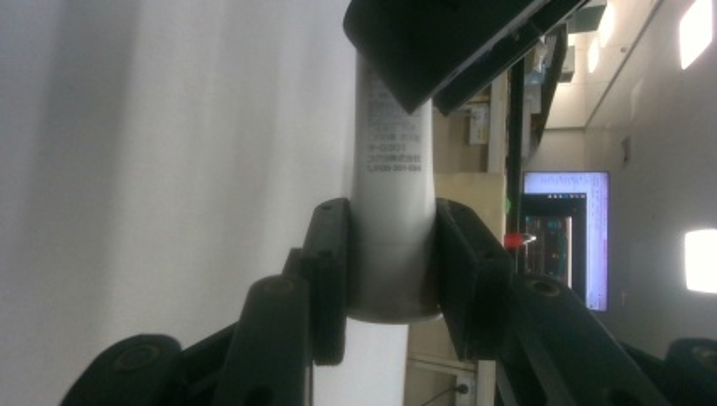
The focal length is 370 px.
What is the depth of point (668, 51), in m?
2.884
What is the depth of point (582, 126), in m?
3.779
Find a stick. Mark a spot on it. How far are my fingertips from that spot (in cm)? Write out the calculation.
Where the fingertips would meet: at (386, 224), depth ≈ 11.2 cm
Stick: at (393, 142), depth ≈ 8.2 cm
Ahead = object depth − fingertip depth = 8.2 − 11.2 = -3.0 cm
Right of the fingertips ≈ -0.1 cm
Down from the fingertips ≈ -2.0 cm
Straight-line distance = √(ahead² + right² + down²) = √((-3.0)² + (-0.1)² + (-2.0)²) = 3.6 cm
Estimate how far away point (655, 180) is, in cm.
294.6
